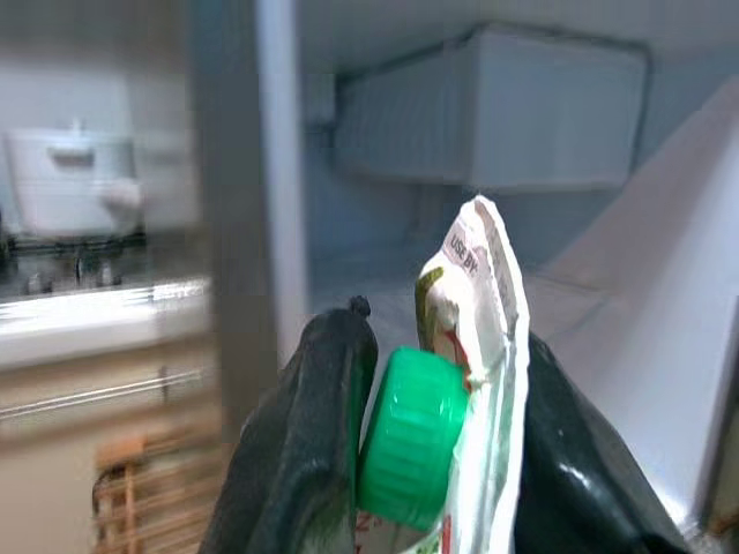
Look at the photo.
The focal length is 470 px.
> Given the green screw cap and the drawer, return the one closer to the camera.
the green screw cap
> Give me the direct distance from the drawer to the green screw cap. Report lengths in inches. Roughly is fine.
11 in
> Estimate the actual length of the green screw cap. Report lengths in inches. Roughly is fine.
1 in
